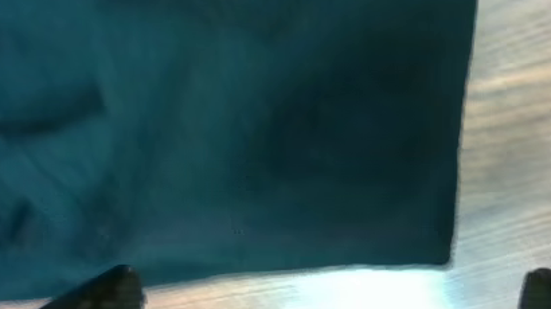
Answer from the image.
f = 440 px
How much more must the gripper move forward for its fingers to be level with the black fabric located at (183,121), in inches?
5.8
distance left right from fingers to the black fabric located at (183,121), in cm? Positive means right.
-8.2
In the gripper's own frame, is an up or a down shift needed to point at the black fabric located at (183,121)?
down
